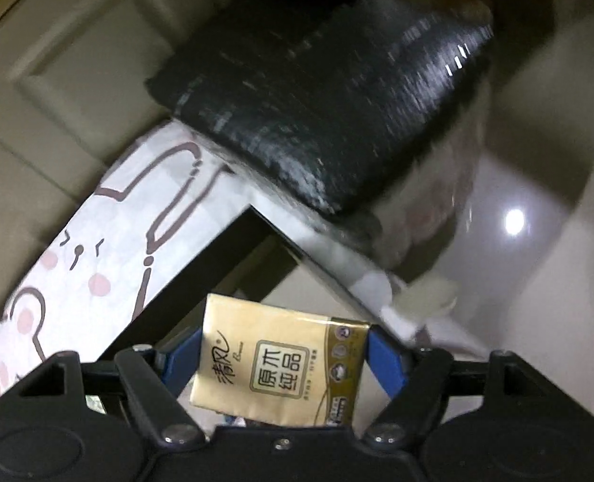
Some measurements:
Operator: I want the depth gap: how far behind the point at [494, 384] is the point at [7, 223]? A rough figure will do.
Robot: The difference in camera distance, the point at [7, 223] minus the point at [494, 384], is 30 cm.
Operator: Point to a gold tissue pack.
Robot: [279, 371]
